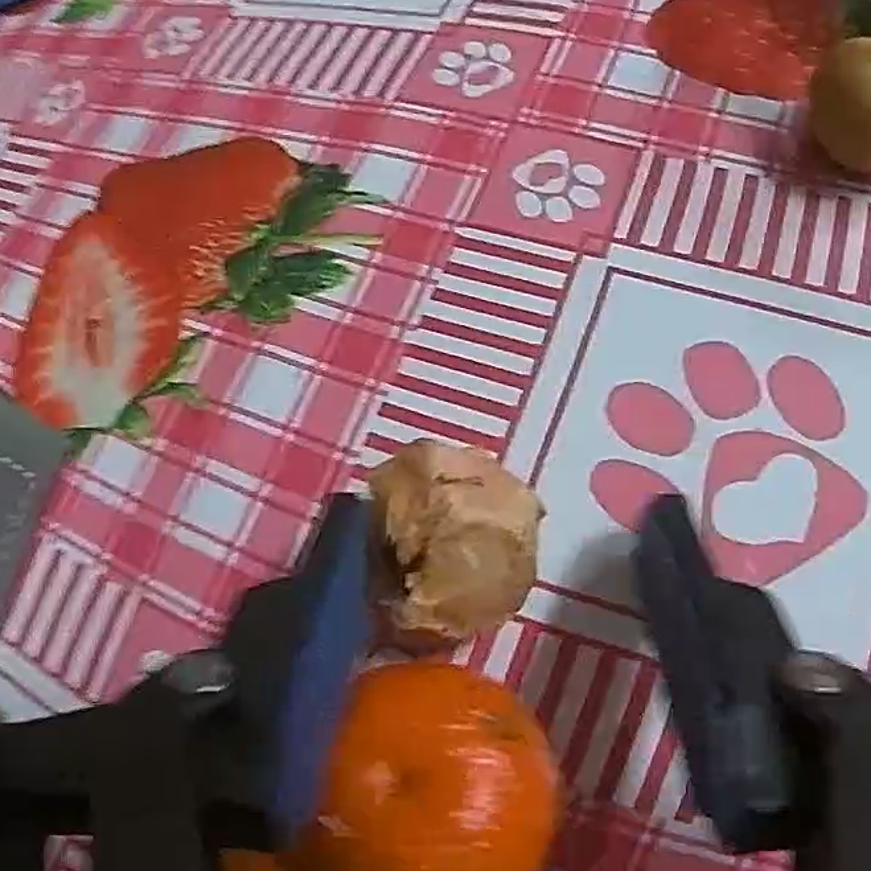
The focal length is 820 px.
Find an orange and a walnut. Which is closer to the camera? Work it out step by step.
Orange: pixel (439, 805), depth ≈ 8.6 cm
Walnut: pixel (454, 513), depth ≈ 11.0 cm
Compare the depths: 8.6 < 11.0
Answer: orange
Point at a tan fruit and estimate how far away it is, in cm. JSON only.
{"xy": [865, 90], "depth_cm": 14.3}
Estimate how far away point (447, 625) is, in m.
0.11
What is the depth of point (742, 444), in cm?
13.4
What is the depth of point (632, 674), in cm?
11.9
